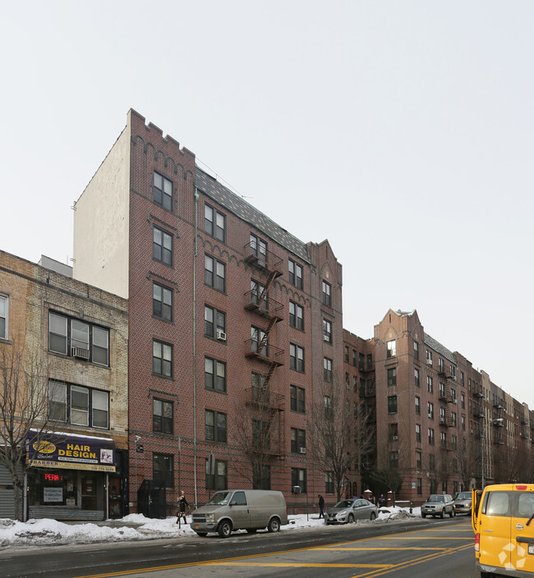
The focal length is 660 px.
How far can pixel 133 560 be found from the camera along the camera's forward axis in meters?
15.9

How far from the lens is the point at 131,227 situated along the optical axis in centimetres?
3394

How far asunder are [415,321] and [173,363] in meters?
40.3

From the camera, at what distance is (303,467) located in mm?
45250

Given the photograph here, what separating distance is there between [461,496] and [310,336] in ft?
49.8

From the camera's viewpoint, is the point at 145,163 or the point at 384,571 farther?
the point at 145,163

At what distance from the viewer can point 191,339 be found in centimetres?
3675

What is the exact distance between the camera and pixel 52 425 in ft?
87.7

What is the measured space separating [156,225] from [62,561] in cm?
2243

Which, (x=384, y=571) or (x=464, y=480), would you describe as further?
(x=464, y=480)

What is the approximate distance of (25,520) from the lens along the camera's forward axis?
24328 millimetres

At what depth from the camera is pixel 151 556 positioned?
55.9 feet

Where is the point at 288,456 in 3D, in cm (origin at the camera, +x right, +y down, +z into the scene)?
(144, 1103, 4375)

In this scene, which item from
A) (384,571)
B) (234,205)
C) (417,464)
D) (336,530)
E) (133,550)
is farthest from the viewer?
(417,464)

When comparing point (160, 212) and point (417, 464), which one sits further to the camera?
point (417, 464)

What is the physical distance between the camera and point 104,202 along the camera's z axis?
36844 millimetres

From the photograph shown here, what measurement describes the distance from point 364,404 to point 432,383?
9.16 metres

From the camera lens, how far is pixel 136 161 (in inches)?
1387

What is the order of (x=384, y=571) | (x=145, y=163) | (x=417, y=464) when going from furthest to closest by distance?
(x=417, y=464) > (x=145, y=163) > (x=384, y=571)

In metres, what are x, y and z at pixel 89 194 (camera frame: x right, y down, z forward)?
(-10.42, -5.58, 39.00)

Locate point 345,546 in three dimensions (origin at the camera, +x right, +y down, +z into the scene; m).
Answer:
(2.35, 7.71, 19.84)

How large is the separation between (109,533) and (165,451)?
984 centimetres

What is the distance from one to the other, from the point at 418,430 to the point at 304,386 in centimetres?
2456
